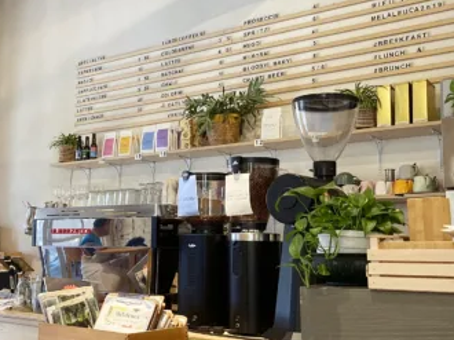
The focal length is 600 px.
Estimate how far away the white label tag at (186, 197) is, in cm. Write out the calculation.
Edge pixels: (186, 173), (188, 216)
Actual size ≈ 16.9 cm
Size in pixels = √((188 - 186)² + (216 - 173)²) = 43 px
Depth = focal length · actual size / size in pixels = 600 · 16.9 / 43 = 235.8 cm
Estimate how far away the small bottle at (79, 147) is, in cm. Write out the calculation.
Edge pixels: (80, 135), (78, 160)
Actual size ≈ 22.3 cm
Size in pixels = √((80 - 78)² + (160 - 135)²) = 25 px
Depth = focal length · actual size / size in pixels = 600 · 22.3 / 25 = 535.2 cm
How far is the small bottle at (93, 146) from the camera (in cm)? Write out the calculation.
Edge pixels: (94, 133), (93, 159)
Actual size ≈ 22.6 cm
Size in pixels = √((94 - 93)² + (159 - 133)²) = 26 px
Depth = focal length · actual size / size in pixels = 600 · 22.6 / 26 = 521.5 cm
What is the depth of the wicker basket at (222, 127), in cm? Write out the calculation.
Edge pixels: (207, 129), (241, 129)
Actual size ≈ 24.6 cm
Size in pixels = 241 - 207 = 34 px
Depth = focal length · actual size / size in pixels = 600 · 24.6 / 34 = 434.1 cm
